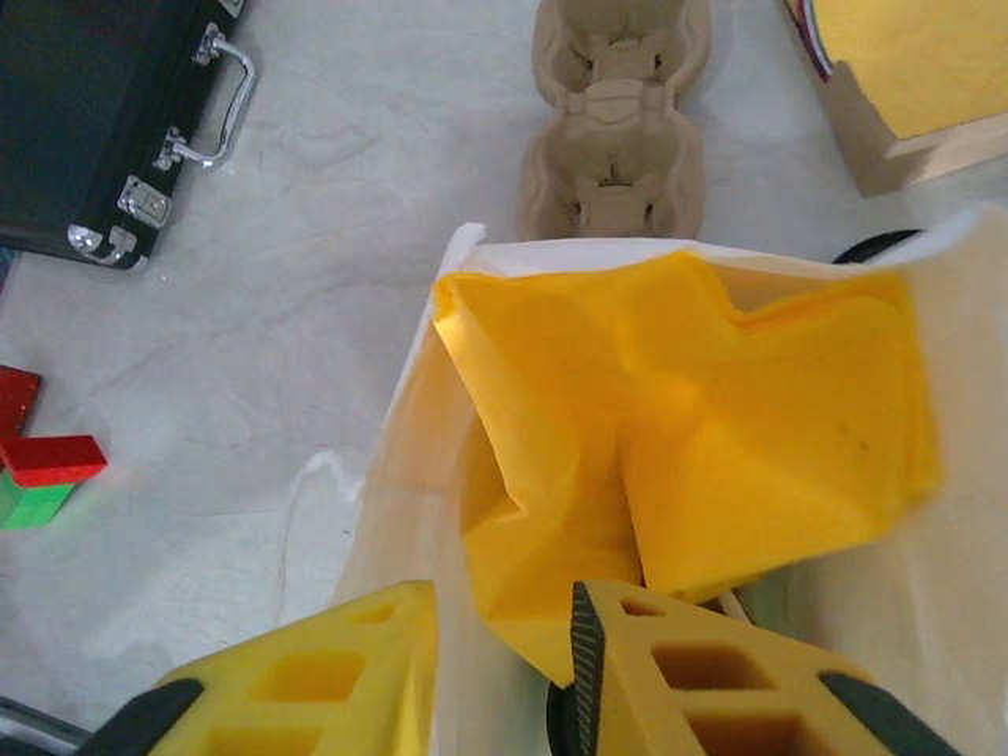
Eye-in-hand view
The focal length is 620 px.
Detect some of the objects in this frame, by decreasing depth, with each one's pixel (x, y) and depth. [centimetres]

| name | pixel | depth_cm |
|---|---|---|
| black case | [101, 101] | 46.6 |
| red block | [52, 460] | 44.4 |
| cardboard egg carton | [618, 158] | 38.5 |
| yellow cloth | [926, 66] | 34.4 |
| yellow cloth | [781, 459] | 18.4 |
| white bag | [923, 608] | 14.8 |

